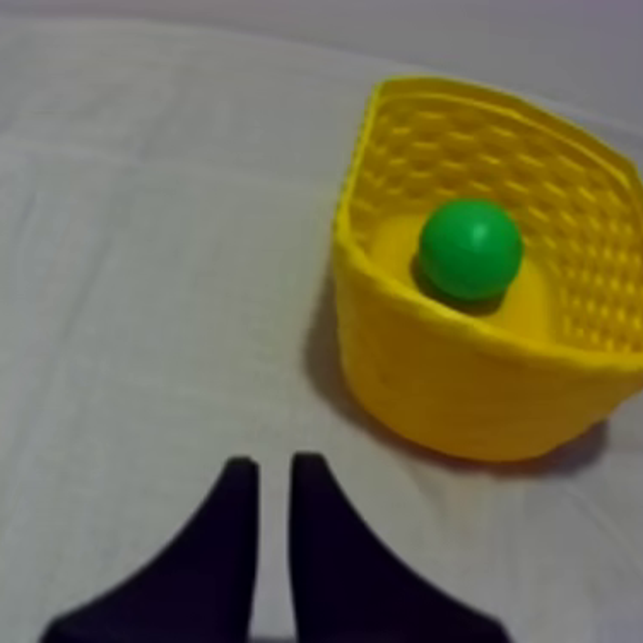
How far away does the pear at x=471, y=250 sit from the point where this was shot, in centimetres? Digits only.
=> 36.9
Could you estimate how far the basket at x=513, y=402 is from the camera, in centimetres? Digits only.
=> 27.3
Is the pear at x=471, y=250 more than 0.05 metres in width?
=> Yes
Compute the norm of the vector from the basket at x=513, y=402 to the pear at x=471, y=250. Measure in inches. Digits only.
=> 4.8
